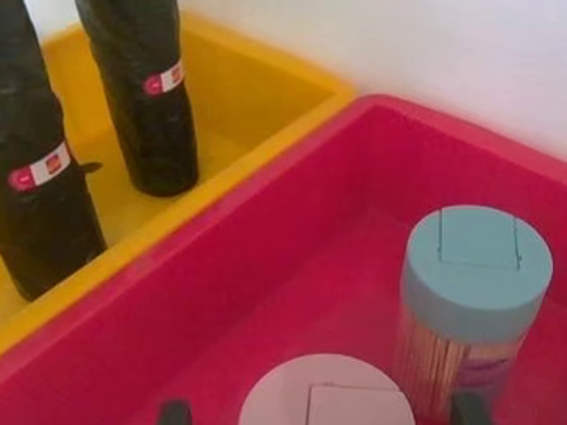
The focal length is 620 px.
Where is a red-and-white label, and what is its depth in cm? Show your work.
Position in the image: (33, 175)
Endpoints: (11, 187), (69, 154)
Size in pixels = sqrt((69 - 11)^2 + (187 - 154)^2) = 67 px
Physical size: about 2.7 cm
Depth = focal length * physical size / size in pixels = 620 * 2.7 / 67 = 25.0 cm
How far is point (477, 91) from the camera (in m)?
0.288
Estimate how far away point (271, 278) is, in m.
0.291
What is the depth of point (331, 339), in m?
0.282
